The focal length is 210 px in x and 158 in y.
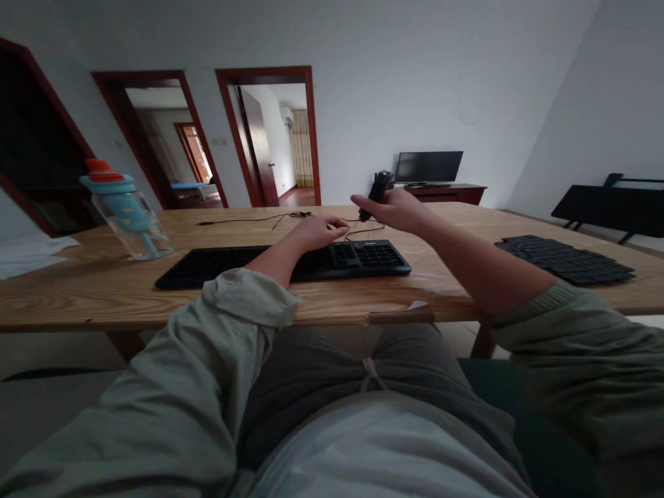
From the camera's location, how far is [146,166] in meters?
2.563

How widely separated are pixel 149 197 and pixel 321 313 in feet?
10.830

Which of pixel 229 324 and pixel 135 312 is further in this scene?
pixel 135 312

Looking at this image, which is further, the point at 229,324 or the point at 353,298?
the point at 353,298

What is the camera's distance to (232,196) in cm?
274.1

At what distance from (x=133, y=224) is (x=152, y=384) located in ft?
1.269

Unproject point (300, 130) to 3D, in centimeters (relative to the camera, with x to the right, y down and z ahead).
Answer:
(-75.6, -378.7, 511.0)

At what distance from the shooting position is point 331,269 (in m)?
0.375

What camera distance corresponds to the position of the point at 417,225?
272mm

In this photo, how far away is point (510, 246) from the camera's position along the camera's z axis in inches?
17.44

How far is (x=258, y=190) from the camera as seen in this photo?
2.801m

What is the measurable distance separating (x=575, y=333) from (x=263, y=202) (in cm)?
321.6

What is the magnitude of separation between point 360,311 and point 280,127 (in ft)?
18.177

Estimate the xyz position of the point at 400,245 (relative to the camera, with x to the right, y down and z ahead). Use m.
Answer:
(0.148, -0.009, 0.462)

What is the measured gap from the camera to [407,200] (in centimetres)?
31.0

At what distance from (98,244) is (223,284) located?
586 millimetres

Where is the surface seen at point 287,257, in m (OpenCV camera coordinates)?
(-0.065, 0.016, 0.312)

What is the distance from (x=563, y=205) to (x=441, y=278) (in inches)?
109.98

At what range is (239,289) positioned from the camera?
0.760 feet

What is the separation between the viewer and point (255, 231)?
60.8 cm
